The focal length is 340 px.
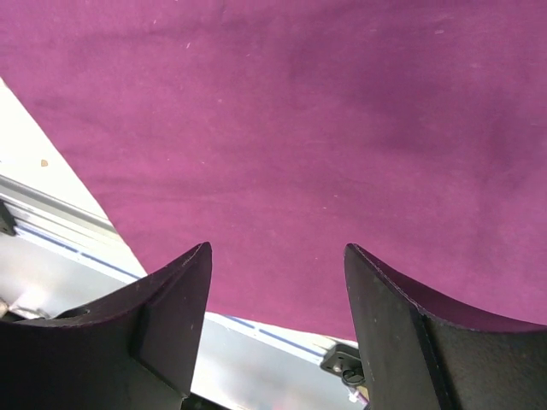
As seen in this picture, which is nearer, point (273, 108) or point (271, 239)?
point (273, 108)

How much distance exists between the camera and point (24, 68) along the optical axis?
21.4 centimetres

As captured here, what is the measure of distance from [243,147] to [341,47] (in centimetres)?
8.4

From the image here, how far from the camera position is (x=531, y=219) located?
0.176m

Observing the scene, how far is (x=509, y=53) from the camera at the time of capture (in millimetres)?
128

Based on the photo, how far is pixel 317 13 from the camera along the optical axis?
0.457 feet

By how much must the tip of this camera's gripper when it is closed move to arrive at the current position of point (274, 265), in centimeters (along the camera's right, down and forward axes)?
(-0.3, 2.9, 13.7)

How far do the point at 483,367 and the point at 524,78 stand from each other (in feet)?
0.424

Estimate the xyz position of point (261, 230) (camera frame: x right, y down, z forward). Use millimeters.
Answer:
(-15, 15, 259)

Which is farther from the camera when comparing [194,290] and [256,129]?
[256,129]

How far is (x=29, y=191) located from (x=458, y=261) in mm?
401

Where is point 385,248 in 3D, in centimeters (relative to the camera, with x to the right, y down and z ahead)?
(7.1, 2.6, 22.9)

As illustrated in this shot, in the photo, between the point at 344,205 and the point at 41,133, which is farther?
the point at 41,133

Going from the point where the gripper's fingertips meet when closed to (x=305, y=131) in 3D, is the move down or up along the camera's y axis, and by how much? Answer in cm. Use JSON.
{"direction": "up", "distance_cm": 6.1}

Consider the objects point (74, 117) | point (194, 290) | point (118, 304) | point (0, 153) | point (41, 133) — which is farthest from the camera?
point (0, 153)

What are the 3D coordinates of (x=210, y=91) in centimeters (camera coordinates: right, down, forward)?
(-3.8, -6.5, 18.4)

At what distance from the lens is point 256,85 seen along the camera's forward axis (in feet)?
0.566

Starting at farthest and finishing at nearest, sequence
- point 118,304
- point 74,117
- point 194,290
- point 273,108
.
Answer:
point 74,117
point 273,108
point 194,290
point 118,304

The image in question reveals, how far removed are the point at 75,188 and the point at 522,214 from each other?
1.136ft

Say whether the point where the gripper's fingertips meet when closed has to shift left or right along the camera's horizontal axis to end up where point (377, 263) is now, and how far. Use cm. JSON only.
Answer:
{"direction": "right", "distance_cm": 3.5}

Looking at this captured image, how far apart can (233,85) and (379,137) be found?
0.265ft

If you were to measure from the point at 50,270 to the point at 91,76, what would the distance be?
15.84 inches

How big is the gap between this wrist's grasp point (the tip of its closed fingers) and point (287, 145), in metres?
0.071

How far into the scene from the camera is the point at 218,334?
452mm

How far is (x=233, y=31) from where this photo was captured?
156 millimetres

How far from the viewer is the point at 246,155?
209 mm

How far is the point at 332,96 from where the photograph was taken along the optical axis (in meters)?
0.164
